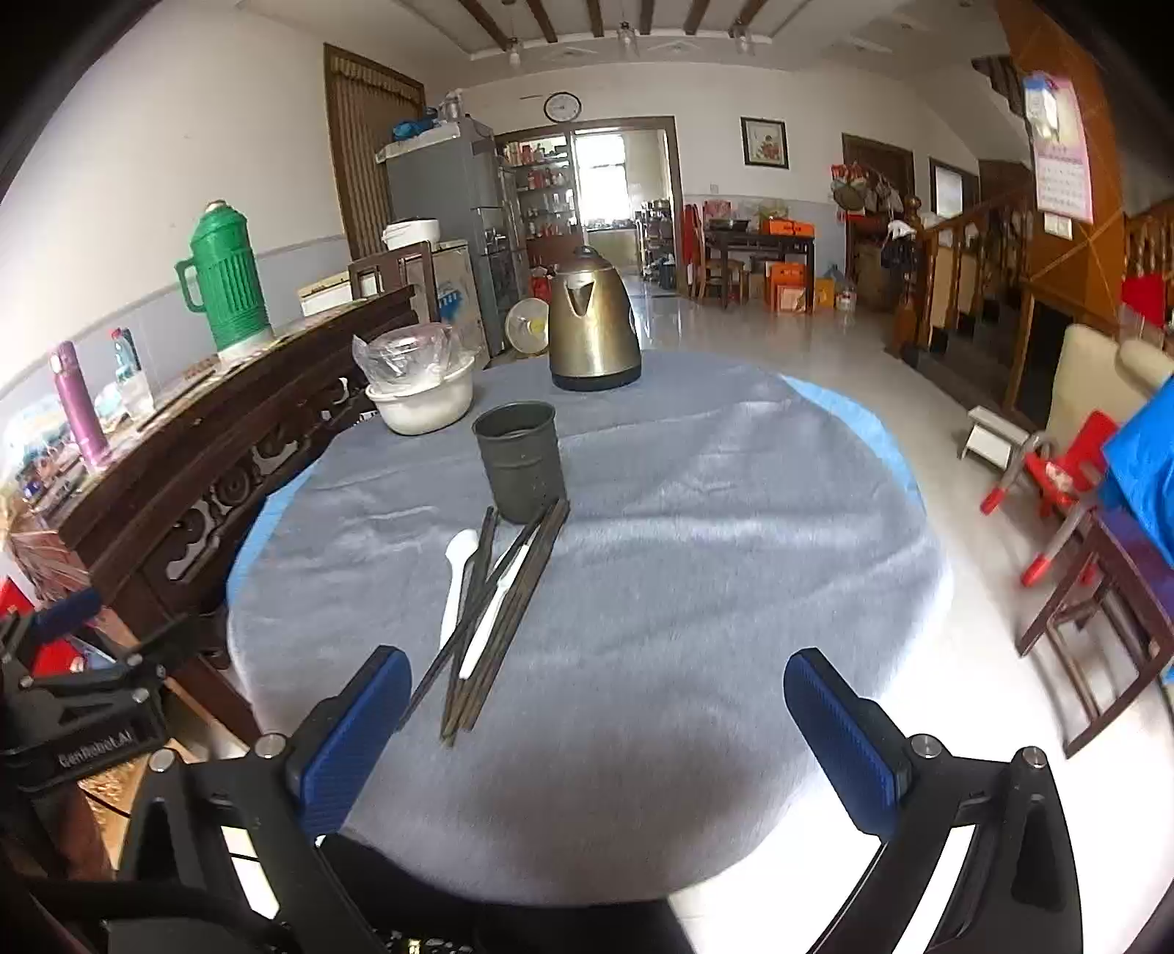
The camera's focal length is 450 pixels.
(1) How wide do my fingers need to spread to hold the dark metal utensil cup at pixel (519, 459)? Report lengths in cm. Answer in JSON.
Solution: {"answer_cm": 7.3}
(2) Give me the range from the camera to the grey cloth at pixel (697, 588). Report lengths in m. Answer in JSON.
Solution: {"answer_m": 0.362}
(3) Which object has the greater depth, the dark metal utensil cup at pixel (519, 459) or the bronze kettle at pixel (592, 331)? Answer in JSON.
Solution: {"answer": "bronze kettle"}
